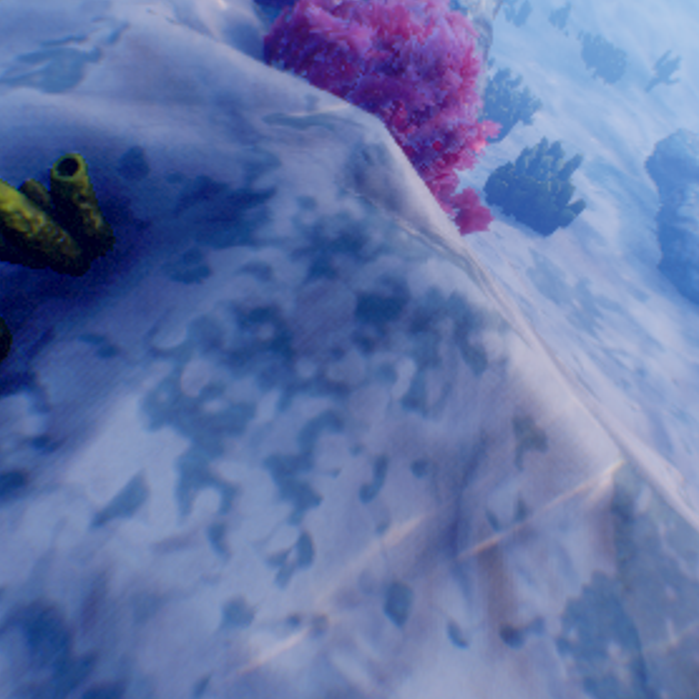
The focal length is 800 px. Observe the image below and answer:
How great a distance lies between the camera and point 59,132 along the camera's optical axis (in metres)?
3.57

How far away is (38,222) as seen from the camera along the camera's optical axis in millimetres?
2886

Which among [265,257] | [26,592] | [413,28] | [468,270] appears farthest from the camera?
[413,28]

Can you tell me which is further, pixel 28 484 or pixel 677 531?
pixel 677 531

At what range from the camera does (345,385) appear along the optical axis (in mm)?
3147

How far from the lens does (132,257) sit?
335cm

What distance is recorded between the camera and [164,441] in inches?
119

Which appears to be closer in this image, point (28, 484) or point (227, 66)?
point (28, 484)

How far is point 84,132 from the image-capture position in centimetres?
355

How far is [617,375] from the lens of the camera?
7.78 meters

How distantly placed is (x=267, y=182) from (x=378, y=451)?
1.17 metres

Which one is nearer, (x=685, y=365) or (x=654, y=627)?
(x=654, y=627)

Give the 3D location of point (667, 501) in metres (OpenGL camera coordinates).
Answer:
(1.48, -0.69, -3.77)

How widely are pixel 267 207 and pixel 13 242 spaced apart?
904 mm

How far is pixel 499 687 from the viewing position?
3029 millimetres

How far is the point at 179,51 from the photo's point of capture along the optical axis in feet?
12.7

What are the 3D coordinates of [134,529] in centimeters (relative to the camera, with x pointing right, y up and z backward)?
(-66, -54, -293)

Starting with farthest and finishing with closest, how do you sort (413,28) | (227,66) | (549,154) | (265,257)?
(549,154)
(413,28)
(227,66)
(265,257)

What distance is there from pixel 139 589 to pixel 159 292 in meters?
1.01

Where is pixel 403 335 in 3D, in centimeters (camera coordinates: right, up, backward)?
(22, 7, -323)

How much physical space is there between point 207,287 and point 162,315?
184 millimetres

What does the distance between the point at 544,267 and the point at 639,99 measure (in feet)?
33.1

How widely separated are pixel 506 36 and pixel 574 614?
1560 centimetres
